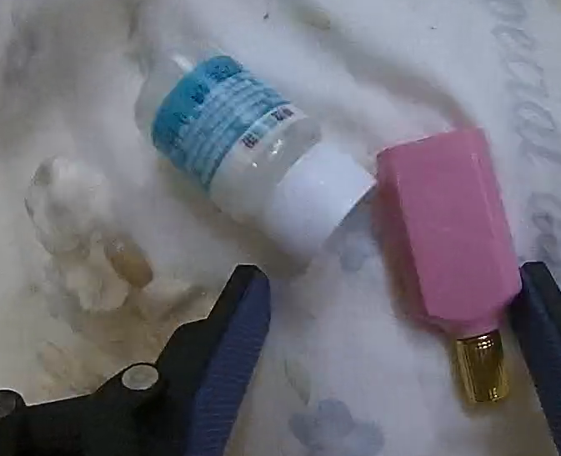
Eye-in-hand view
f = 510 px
Now determine: the surface at x=437, y=28 or the surface at x=44, y=28, which is farther from the camera? Answer: the surface at x=44, y=28
What's the distance to the surface at x=478, y=396 from the camera position? Answer: 10.7cm
Which one's further back, the surface at x=214, y=438 or the surface at x=493, y=379? Answer: the surface at x=493, y=379
ok so the surface at x=337, y=442 and the surface at x=222, y=363, which one is further away from the camera in this shot Answer: the surface at x=337, y=442
Kindly provide the distance between the surface at x=478, y=396 and the surface at x=437, y=28. Answer: 9.3cm
What's the 3D distance the surface at x=44, y=28 to the surface at x=214, y=438? Answer: 15.8cm
What's the 3D distance the surface at x=222, y=363 to the surface at x=337, y=442? Answer: 5.0cm
